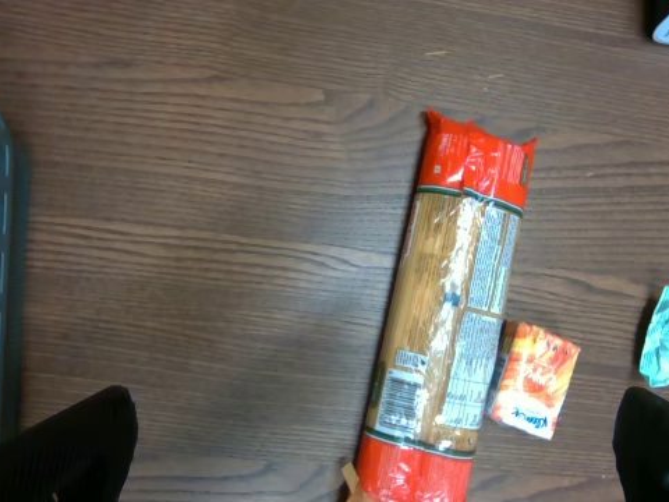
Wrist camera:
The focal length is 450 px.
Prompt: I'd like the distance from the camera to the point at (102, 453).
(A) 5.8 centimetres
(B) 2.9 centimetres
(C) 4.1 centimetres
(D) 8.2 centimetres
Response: (D)

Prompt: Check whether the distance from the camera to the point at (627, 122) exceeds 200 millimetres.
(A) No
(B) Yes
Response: (B)

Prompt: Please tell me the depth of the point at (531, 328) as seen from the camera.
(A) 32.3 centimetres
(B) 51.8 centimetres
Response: (A)

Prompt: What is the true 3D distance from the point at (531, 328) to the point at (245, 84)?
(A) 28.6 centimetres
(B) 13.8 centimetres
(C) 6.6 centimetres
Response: (A)

